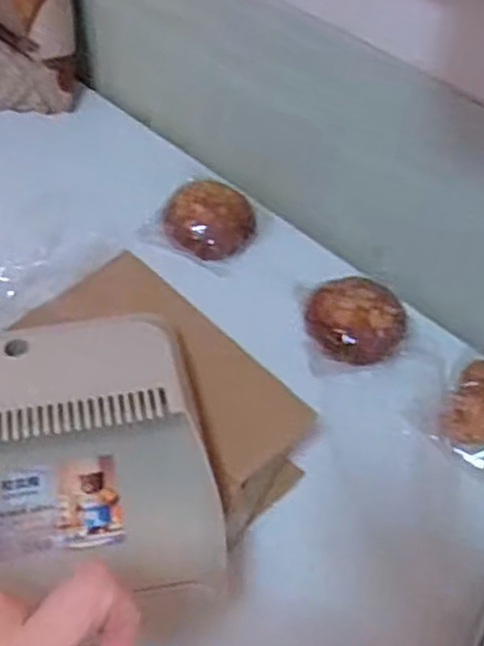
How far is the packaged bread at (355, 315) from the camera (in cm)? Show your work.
Opposite edges: (303, 320), (408, 320)
Physical size ≈ 10.9 cm
Apparent size = 408 − 303 = 105 px
Focal length ≈ 760 px
Distance from the camera = focal length × physical size ÷ apparent size = 760 × 10.9 ÷ 105 = 78.9 cm
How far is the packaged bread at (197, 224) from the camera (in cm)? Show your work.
Opposite edges: (165, 201), (254, 240)
Physical size ≈ 11.5 cm
Apparent size = √((254 − 165)² + (240 − 201)²) = 97 px
Distance from the camera = focal length × physical size ÷ apparent size = 760 × 11.5 ÷ 97 = 90.1 cm
